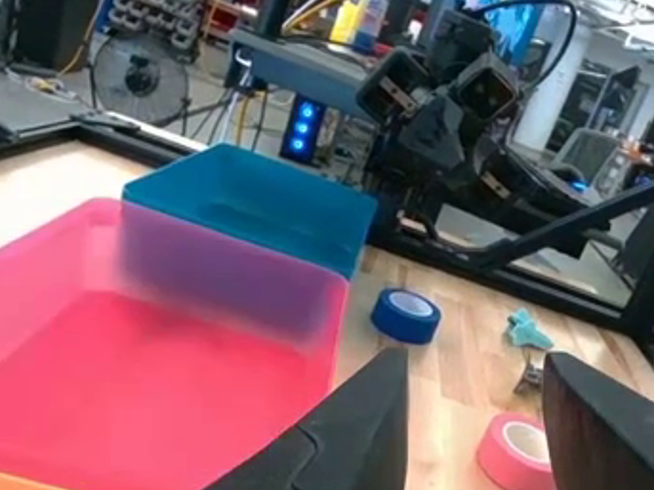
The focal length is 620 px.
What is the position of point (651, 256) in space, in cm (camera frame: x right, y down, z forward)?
(40.6, 1.4, 72.4)

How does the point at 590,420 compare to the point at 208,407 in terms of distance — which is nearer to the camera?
the point at 590,420

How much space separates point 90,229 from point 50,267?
48 millimetres

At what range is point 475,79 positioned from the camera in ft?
1.718

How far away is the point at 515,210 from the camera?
0.731m

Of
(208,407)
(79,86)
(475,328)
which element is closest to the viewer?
(208,407)

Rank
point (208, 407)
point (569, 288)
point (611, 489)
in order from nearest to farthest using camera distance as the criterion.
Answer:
1. point (611, 489)
2. point (208, 407)
3. point (569, 288)

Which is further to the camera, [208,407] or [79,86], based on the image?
[79,86]

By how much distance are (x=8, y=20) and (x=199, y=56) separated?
0.982m

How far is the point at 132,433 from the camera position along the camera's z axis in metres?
0.301

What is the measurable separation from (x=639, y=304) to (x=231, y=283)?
0.528 m

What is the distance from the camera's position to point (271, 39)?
43.51 inches

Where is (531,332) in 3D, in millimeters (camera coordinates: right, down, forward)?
(201, 86, 584)

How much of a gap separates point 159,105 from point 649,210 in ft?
10.112

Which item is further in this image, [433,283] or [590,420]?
[433,283]

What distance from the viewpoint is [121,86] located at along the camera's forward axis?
3.397 m

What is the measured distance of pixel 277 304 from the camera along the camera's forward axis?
0.434 m

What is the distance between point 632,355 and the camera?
66.2 centimetres

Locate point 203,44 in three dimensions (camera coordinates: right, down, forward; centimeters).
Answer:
(-66.5, -110.0, 358.5)

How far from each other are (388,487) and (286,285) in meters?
0.354

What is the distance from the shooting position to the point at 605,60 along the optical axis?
3.821 meters

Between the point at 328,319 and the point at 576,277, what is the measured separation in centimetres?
46.3

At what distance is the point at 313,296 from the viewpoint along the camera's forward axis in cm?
43.6
